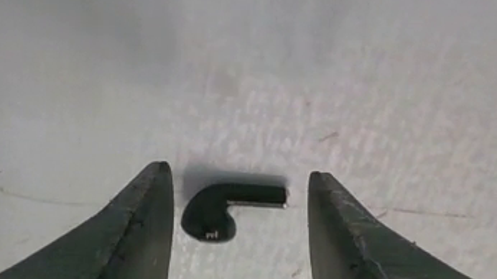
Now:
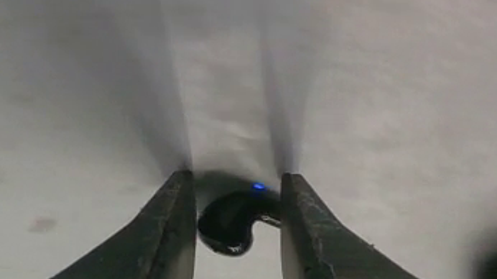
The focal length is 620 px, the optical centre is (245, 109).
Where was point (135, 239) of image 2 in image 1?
on the gripper
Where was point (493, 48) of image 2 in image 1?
out of view
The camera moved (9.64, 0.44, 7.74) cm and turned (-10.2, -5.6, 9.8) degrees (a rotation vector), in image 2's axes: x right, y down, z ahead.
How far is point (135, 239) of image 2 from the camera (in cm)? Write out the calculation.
Same point in image 1: it moves with the camera, so can't triangulate
Depth ~ 10.0 cm
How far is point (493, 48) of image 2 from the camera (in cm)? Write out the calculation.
Same point in image 1: out of view, so can't triangulate
Depth ~ 12.9 cm
